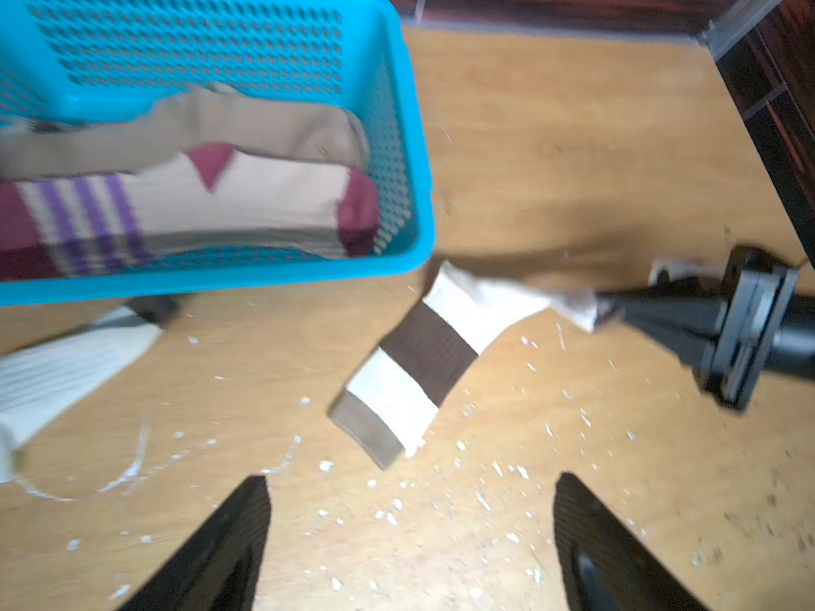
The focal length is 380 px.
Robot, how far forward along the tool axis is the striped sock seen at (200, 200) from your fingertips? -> 25.6 cm or so.
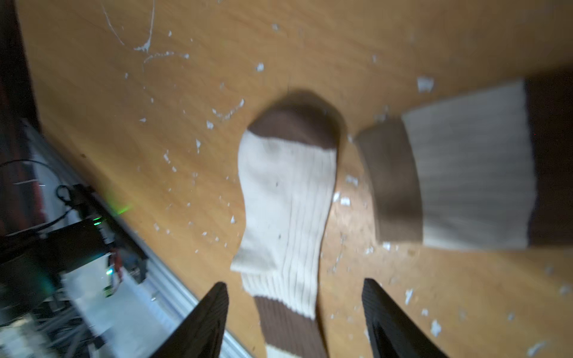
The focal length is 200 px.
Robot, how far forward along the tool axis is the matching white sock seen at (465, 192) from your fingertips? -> 3.0 cm or so.
